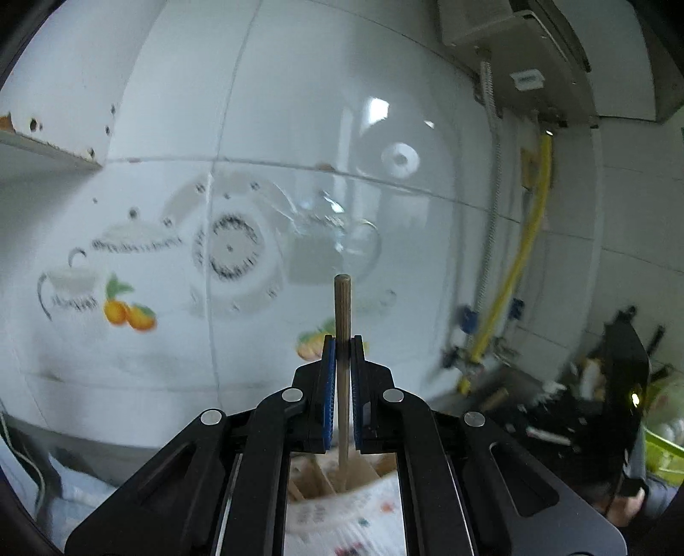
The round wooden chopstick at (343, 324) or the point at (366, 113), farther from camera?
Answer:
The point at (366, 113)
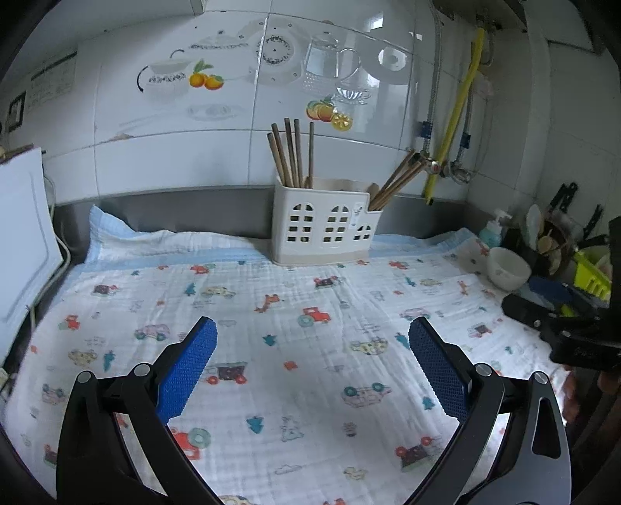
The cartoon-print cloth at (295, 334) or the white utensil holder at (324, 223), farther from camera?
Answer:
The white utensil holder
